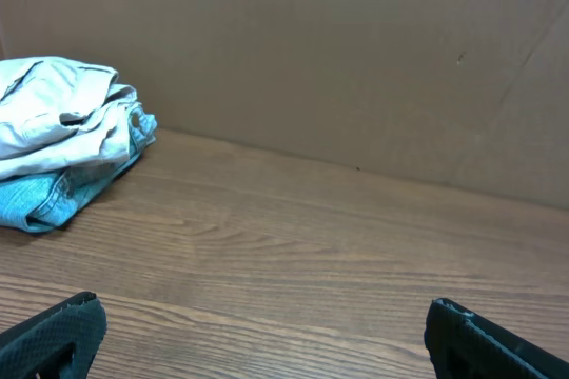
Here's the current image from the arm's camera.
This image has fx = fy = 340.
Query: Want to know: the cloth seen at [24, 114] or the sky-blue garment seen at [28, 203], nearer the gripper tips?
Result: The sky-blue garment
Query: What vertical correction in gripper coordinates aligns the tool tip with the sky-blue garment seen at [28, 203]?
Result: 7.2 cm down
